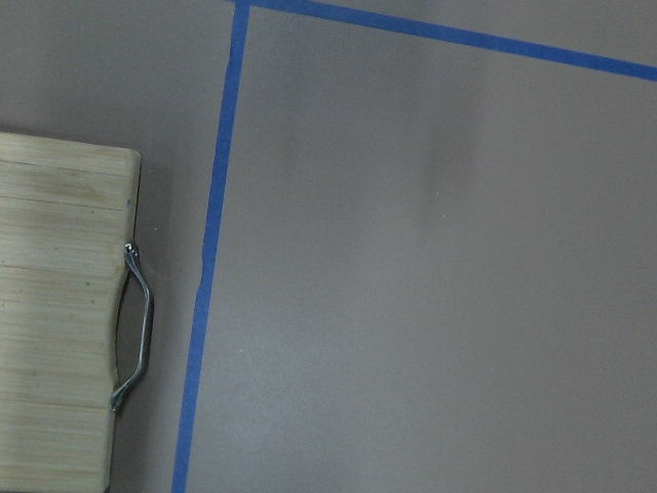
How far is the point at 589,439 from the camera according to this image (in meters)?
0.378

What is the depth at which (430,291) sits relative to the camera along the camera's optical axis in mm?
358

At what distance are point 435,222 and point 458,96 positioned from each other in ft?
0.309

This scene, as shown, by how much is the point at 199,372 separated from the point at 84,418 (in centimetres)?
8.1

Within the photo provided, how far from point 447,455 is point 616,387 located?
0.482 ft

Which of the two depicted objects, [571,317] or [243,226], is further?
[571,317]

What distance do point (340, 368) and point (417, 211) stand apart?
0.131m

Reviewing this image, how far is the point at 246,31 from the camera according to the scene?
0.333 metres

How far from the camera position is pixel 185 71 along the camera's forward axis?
330mm

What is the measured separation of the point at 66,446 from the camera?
0.326 m

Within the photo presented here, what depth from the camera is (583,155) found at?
36.2 centimetres

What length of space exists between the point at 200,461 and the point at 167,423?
0.038 m

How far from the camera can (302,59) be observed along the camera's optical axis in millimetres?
338

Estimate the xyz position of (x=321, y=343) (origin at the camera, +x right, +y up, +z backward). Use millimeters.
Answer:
(-6, -73, -353)

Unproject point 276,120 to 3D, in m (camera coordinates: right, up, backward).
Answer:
(-0.038, 0.089, -0.339)

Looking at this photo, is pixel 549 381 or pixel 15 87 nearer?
pixel 15 87

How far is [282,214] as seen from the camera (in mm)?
344

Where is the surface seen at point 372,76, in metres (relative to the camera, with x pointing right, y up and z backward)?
(0.031, 0.122, -0.343)

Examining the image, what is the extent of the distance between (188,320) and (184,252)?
50 millimetres

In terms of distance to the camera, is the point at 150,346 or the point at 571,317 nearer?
the point at 150,346

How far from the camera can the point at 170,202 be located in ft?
1.100
